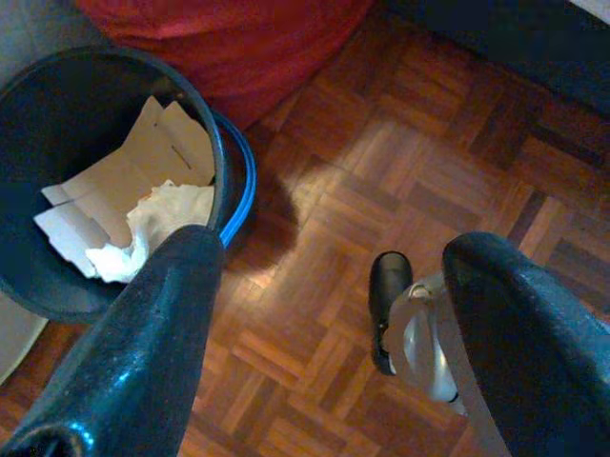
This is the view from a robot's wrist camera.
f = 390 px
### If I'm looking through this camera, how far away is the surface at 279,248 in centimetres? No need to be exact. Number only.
66

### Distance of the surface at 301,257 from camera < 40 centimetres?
No.

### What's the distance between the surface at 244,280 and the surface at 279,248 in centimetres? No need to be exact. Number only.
8

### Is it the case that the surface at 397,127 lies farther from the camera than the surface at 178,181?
Yes.

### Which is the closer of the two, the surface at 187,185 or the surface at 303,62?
surface at 187,185

